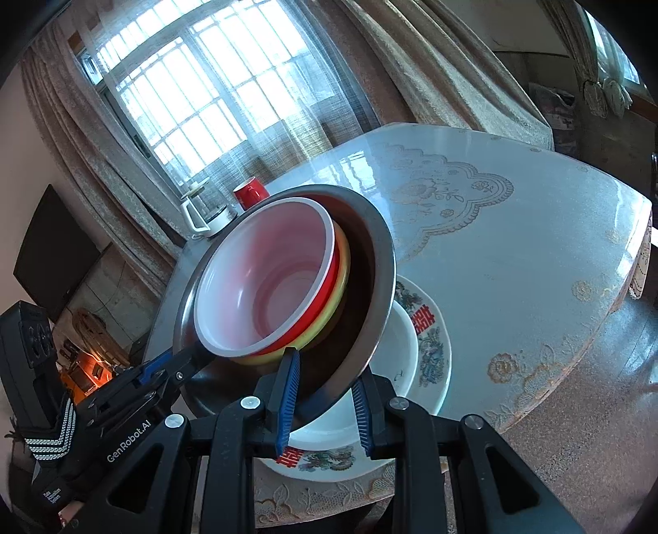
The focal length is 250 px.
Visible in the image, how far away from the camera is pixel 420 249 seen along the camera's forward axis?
27.6 cm

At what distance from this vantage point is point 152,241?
3.396ft

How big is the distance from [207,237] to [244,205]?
0.552 ft

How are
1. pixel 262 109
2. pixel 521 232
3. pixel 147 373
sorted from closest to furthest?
pixel 147 373
pixel 521 232
pixel 262 109

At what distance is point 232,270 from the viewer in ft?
0.602

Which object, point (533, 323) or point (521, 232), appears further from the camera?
point (521, 232)

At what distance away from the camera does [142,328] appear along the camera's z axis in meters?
1.394

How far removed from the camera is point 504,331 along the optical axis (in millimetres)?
165

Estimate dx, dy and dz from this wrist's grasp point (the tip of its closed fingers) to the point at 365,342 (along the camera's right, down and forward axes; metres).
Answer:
(0.016, -0.014, -0.027)

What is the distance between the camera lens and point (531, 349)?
14.2 cm

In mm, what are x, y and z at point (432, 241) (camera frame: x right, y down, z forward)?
(127, -54, 276)

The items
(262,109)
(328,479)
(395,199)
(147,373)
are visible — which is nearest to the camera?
(328,479)

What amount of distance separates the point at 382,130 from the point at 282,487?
96.1cm

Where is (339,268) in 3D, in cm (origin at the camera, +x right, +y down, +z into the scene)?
(0.8, -1.0, 13.0)

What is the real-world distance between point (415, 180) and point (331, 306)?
37.1 cm

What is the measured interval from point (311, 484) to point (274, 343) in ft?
0.433

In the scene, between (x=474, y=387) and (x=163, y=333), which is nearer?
(x=474, y=387)

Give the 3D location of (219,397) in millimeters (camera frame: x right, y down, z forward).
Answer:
(-71, 75, 149)

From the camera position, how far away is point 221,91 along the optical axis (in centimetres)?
88.0

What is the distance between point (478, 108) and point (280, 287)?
1117mm

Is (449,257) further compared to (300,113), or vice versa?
(300,113)

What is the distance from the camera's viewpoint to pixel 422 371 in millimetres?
155

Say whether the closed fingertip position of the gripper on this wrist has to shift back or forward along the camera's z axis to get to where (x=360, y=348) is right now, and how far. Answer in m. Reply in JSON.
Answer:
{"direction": "back", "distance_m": 0.027}

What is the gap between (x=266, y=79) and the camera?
0.831 metres

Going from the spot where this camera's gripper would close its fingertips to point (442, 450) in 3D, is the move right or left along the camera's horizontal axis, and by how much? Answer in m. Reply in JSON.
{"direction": "right", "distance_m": 0.036}

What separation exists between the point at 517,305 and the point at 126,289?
176.7cm

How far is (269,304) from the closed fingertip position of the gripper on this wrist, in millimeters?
74
